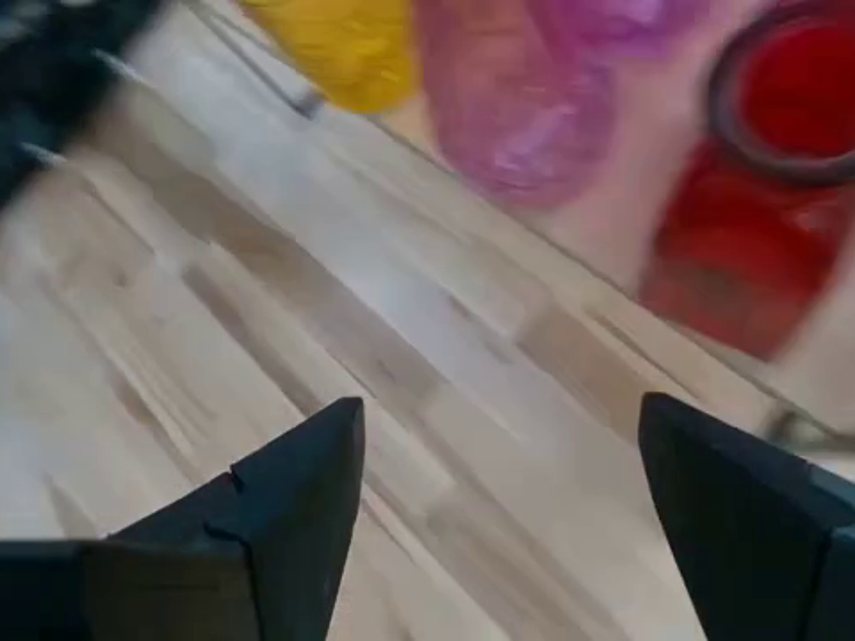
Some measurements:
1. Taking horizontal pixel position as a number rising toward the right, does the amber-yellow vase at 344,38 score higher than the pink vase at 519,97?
no
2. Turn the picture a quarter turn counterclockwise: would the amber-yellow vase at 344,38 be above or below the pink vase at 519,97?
below
